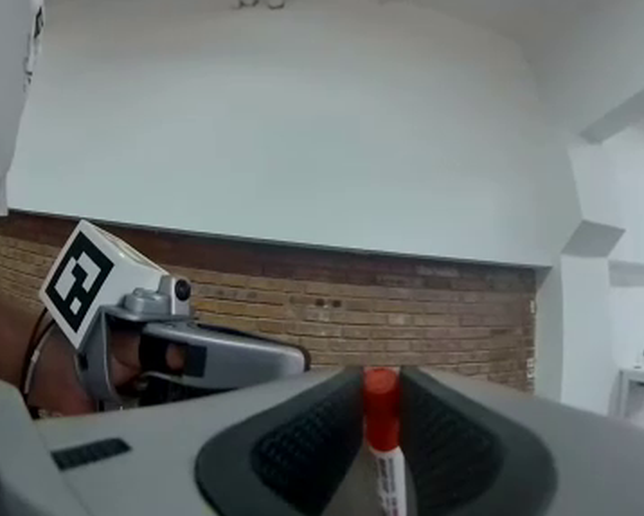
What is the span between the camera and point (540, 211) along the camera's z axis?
110.6cm

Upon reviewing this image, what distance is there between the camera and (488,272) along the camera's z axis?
1200 millimetres

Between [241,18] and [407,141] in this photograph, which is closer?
[407,141]

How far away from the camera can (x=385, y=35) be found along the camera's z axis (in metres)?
1.25

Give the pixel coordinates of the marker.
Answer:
(384, 448)

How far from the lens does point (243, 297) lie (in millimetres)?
1182

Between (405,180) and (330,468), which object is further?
(405,180)

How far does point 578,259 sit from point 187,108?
2.09 meters

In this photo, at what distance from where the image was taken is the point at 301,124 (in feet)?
3.77

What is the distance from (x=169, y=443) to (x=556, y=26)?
2238 mm

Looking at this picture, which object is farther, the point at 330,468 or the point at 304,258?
the point at 304,258

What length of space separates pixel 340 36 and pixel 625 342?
9.035 feet

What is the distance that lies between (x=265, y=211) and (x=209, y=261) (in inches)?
13.99

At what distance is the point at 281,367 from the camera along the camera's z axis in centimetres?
17.5

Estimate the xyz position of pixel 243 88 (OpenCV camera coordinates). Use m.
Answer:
(-0.405, -0.796, 1.176)

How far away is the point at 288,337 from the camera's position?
1160mm

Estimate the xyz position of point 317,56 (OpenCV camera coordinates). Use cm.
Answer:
(-6.4, -104.0, 121.2)

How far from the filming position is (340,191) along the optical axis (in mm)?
1104
